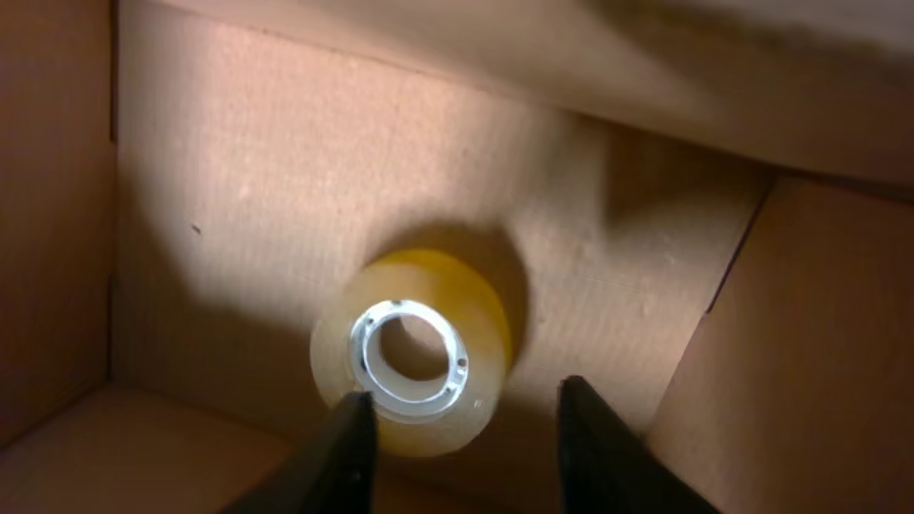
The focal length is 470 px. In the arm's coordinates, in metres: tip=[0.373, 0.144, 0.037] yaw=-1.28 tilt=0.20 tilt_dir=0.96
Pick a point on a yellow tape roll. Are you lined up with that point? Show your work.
Yellow tape roll: at (420, 284)
Where the gripper would land: (468, 351)
Error right in the picture: about -0.014 m
Error up in the picture: about 0.018 m
Picture right, in the arm's axes = (cos(yaw), sin(yaw)) = (cos(-1.28), sin(-1.28)) = (0.287, -0.958)
Picture up, in the arm's axes = (-sin(yaw), cos(yaw)) = (0.958, 0.287)
Move = error right * picture right + error up * picture up = -0.014 * (0.287, -0.958) + 0.018 * (0.958, 0.287) = (0.013, 0.019) m
Target = tip + move = (0.373, 0.144) + (0.013, 0.019) = (0.386, 0.163) m
Distance to move = sqrt(0.013^2 + 0.019^2) = 0.023 m
Lined up (within 0.02 m)? 0.023 >= 0.02, so no
